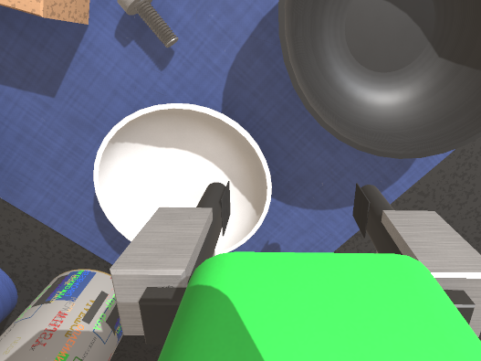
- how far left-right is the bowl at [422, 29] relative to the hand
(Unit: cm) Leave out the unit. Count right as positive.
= +8.7
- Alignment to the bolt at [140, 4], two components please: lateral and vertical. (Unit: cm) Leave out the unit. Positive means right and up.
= [-8.7, +10.2]
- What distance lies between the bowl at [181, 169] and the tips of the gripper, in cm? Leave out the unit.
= 9.7
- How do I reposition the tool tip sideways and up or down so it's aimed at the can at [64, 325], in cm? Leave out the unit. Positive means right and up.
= [-15.4, -10.1]
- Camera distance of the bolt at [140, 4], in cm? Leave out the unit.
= 15.6
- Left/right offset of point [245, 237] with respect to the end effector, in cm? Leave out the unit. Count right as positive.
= -3.1
